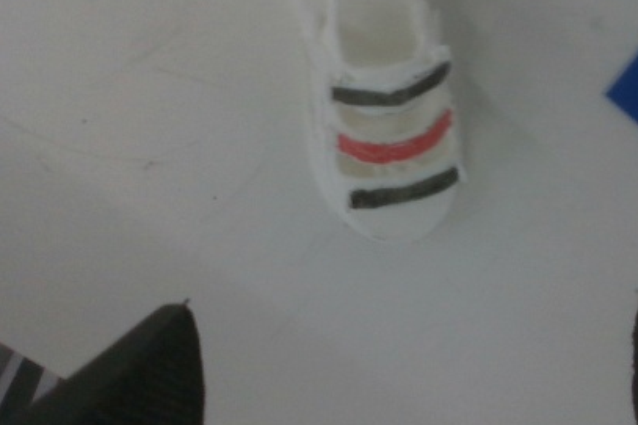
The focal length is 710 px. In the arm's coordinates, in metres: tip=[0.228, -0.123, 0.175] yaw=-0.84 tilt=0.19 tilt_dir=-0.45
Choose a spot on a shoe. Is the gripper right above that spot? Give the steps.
Shoe: at (383, 119)
Where the gripper would land: (343, 136)
Error right in the picture ≈ 0.015 m
Error up in the picture ≈ 0.006 m
Picture right, in the arm's axes = (cos(yaw), sin(yaw)) = (cos(-0.84), sin(-0.84)) = (0.667, -0.745)
Picture up, in the arm's axes = (-sin(yaw), cos(yaw)) = (0.745, 0.667)
Move = error right × picture right + error up × picture up = 0.015 × (0.667, -0.745) + 0.006 × (0.745, 0.667) = (0.014, -0.007) m
Target = tip + move = (0.228, -0.123) + (0.014, -0.007) = (0.242, -0.130) m
Distance to move = √(0.014² + (-0.007)²) = 0.016 m
Lined up (within 0.02 m)? 0.016 < 0.02, so yes
